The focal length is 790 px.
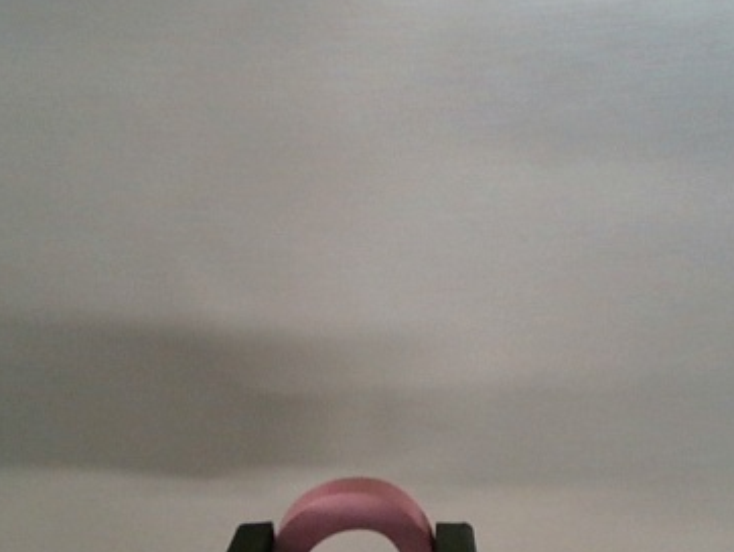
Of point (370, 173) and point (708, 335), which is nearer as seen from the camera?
point (370, 173)

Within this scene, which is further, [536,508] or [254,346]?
[536,508]

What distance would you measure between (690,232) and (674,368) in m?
0.040

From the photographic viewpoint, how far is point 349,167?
185 millimetres

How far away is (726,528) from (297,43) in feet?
0.630

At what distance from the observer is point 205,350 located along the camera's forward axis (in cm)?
19.9

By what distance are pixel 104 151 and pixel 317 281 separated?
57mm

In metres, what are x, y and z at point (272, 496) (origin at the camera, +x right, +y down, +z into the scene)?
(-0.026, 0.061, 0.217)

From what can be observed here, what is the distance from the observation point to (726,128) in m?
0.189

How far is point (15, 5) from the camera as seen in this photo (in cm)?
16.7

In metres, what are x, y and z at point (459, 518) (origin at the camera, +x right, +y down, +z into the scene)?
(0.027, 0.070, 0.226)

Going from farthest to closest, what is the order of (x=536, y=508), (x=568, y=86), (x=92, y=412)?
(x=536, y=508) > (x=92, y=412) > (x=568, y=86)

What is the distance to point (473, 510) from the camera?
0.225 m

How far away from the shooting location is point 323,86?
0.178 m

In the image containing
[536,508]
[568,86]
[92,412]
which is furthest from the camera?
[536,508]

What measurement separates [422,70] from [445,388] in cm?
8.4

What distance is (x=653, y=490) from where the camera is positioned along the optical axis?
0.229 metres

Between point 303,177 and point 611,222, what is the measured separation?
0.078 metres

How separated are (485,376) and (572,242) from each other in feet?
0.140

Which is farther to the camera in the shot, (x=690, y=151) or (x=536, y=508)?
(x=536, y=508)

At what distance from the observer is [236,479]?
0.704 ft

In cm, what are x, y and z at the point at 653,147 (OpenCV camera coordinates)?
(7.1, -3.2, 18.9)

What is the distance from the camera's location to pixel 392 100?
180 mm
